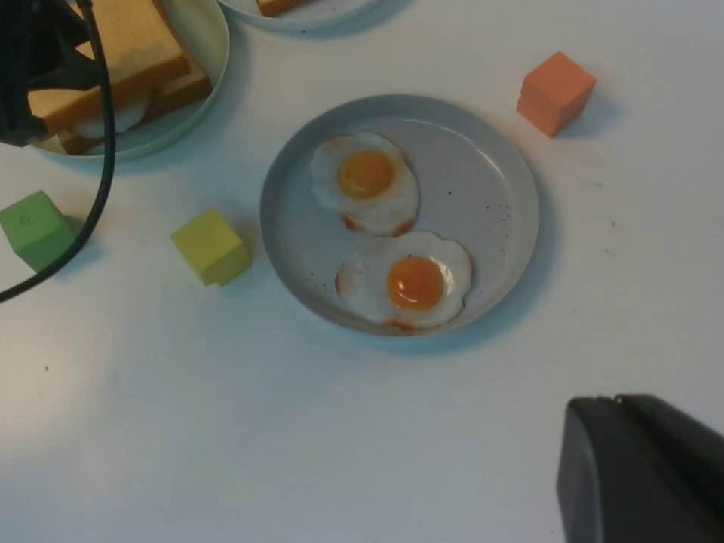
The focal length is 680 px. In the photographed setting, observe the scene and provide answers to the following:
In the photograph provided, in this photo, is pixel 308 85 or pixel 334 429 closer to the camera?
pixel 334 429

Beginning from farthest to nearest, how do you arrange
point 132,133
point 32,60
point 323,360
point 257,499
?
1. point 132,133
2. point 323,360
3. point 257,499
4. point 32,60

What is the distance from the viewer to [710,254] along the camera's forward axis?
461 millimetres

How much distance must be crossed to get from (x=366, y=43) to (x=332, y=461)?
32.2 cm

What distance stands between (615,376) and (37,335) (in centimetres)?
37.2

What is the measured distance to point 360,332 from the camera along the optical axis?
423 mm

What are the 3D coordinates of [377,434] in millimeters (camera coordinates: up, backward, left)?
(-99, -416, -9)

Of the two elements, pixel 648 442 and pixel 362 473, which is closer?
pixel 648 442

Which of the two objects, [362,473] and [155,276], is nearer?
[362,473]

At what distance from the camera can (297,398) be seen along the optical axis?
426mm

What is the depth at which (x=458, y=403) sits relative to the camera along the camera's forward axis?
423 mm

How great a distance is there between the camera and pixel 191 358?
438mm

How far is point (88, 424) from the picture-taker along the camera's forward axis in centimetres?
42.2

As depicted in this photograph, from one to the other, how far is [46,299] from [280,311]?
0.160 meters

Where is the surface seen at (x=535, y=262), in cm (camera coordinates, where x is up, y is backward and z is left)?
(0.6, -46.1, -11.5)

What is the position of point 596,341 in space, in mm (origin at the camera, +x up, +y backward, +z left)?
(-44, -438, -148)

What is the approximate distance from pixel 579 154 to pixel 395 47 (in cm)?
16.4

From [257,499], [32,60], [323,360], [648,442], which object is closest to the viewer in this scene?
[648,442]

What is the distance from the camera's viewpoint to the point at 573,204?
1.569ft

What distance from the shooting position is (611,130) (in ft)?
1.650

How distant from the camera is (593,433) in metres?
0.097

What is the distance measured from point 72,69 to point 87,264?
0.136m

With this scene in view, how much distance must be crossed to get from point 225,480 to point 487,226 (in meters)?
0.237
